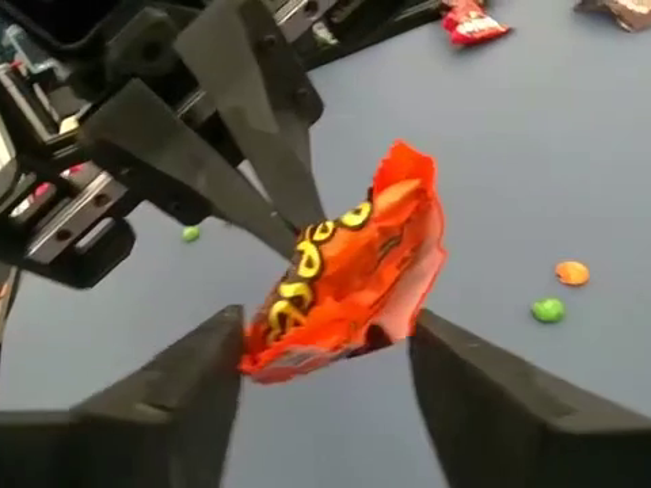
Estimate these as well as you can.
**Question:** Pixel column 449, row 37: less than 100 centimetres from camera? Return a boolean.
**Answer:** True

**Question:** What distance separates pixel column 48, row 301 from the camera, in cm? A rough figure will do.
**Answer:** Pixel column 48, row 301 sits about 34 centimetres away.

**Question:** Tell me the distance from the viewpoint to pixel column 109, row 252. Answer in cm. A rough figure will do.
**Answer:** It's about 18 centimetres away.

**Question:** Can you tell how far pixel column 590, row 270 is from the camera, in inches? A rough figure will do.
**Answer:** It's about 10 inches away.

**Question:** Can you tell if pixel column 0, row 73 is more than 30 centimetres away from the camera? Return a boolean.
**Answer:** True

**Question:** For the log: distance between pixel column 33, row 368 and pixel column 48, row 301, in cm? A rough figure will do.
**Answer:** Best guess: 7 centimetres.

